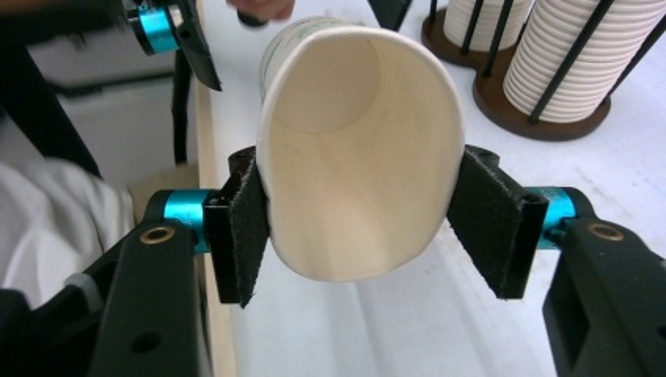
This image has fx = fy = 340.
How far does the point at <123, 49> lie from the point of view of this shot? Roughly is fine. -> 1529mm.
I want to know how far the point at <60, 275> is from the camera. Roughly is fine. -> 252mm.
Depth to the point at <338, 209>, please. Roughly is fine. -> 114mm.
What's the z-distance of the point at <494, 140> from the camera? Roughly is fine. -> 271mm.
